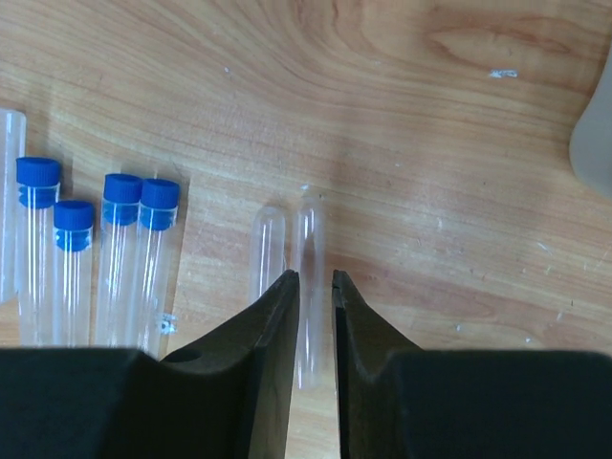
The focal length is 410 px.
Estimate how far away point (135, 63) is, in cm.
14.3
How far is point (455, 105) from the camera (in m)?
0.14
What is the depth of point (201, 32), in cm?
14.0
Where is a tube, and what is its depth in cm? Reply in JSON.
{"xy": [38, 169], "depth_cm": 14.3}
